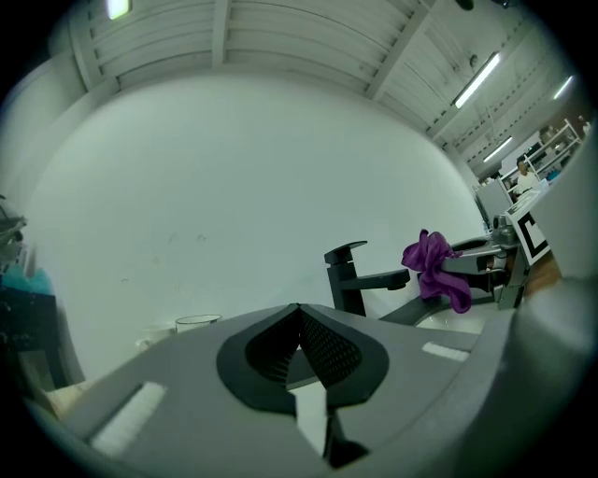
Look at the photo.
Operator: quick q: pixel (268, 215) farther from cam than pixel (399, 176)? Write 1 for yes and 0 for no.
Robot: 0
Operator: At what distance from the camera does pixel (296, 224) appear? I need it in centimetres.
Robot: 33.4
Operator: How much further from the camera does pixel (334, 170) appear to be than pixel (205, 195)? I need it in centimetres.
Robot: 13.5
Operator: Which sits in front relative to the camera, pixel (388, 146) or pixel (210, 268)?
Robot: pixel (210, 268)
